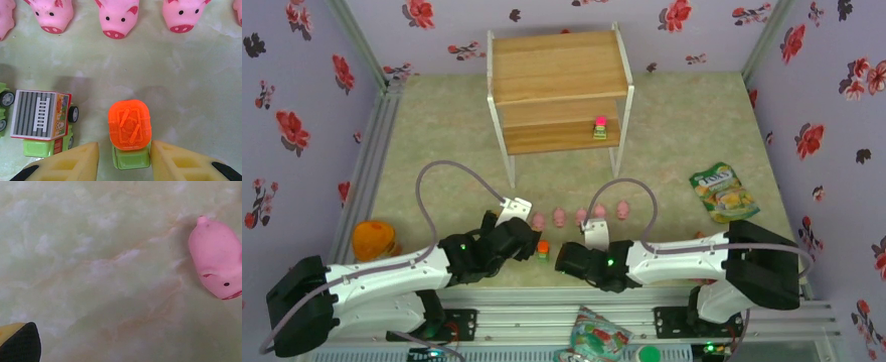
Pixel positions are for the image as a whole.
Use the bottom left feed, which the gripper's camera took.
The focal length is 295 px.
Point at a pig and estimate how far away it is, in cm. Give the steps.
Position in the image: (221, 260)
Edge pixels: (198, 276), (237, 239)
Size in the image = √((237 − 198)² + (276 − 239)²) = 54 px
True size ≈ 3.1 cm
Depth = focal length × true size / size in the image = 295 × 3.1 / 54 = 16.9 cm
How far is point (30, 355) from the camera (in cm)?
8.9
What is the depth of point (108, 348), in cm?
17.8
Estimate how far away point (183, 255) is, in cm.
19.3
